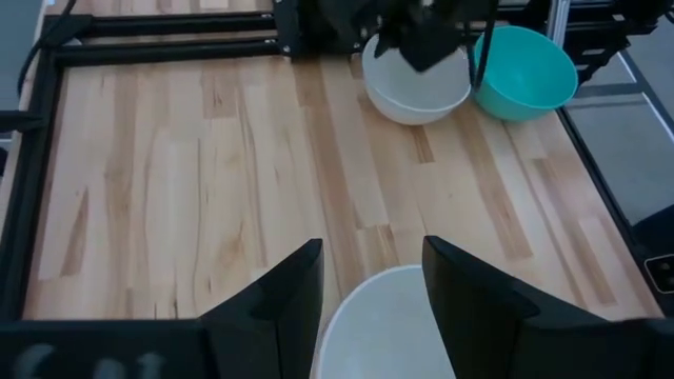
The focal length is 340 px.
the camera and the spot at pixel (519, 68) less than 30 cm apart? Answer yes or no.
No
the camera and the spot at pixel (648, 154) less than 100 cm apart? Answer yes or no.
No
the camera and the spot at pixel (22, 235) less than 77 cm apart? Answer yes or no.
Yes
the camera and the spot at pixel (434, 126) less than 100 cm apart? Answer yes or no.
Yes
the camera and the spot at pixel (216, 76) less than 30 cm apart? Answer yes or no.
No
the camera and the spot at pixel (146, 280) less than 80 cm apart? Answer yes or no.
Yes
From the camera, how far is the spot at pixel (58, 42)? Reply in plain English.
Along the camera's viewing axis, the spot at pixel (58, 42) is 46.5 cm out.
